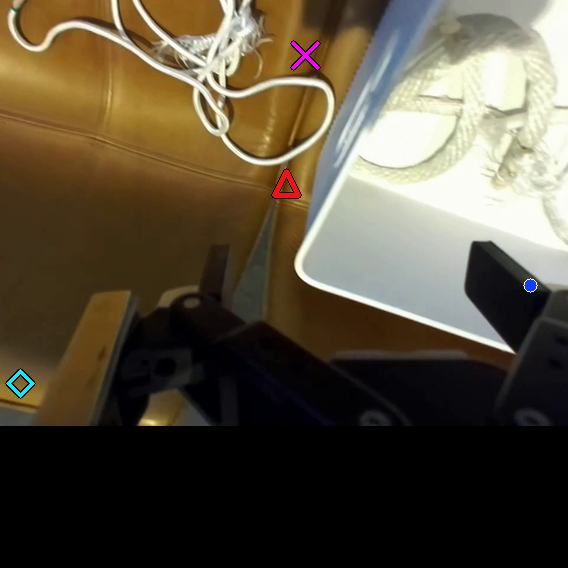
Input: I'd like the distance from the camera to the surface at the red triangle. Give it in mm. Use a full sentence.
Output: The estimated depth of the surface at the red triangle from the camera is 475 mm.
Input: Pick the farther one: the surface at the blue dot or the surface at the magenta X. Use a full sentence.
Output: Of the pair the surface at the blue dot and the surface at the magenta X, the one farther out is the surface at the magenta X.
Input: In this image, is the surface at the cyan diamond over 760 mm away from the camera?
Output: no
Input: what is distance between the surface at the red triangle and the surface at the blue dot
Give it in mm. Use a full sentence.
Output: The segment joining the surface at the red triangle and the surface at the blue dot has a length of 361 mm.
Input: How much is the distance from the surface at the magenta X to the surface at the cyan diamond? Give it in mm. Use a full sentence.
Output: From the surface at the magenta X to the surface at the cyan diamond it is 364 mm.
